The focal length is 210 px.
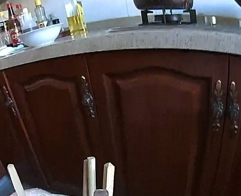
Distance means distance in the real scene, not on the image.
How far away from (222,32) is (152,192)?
0.609 m

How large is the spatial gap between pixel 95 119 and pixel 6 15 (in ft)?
2.860

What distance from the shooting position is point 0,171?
1.148m

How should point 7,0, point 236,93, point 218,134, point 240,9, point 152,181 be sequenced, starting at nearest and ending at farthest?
point 236,93, point 218,134, point 152,181, point 240,9, point 7,0

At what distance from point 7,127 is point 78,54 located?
1.932ft

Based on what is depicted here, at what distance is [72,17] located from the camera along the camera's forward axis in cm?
96.9

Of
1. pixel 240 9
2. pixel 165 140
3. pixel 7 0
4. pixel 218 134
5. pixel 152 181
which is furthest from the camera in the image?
pixel 7 0

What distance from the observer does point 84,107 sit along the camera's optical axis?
705 millimetres

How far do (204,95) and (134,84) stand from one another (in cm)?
19.7

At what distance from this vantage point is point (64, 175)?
919mm

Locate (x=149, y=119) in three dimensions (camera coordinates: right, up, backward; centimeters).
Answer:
(8.8, -6.4, -63.2)

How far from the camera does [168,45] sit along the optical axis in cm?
50.7

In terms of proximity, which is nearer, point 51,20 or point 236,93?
point 236,93

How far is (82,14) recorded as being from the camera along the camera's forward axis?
3.209 feet

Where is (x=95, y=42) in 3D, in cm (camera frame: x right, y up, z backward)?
(-6.5, 15.8, -57.7)

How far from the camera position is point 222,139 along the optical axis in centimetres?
55.4

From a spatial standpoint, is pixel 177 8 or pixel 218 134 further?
pixel 177 8

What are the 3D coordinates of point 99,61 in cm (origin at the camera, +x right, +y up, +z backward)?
(-5.9, 11.0, -61.4)

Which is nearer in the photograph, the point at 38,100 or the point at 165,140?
the point at 165,140

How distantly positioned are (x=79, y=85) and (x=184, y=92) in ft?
1.068

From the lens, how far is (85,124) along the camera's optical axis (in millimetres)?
738

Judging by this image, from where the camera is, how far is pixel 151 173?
2.324 feet

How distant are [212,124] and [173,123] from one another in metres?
0.116
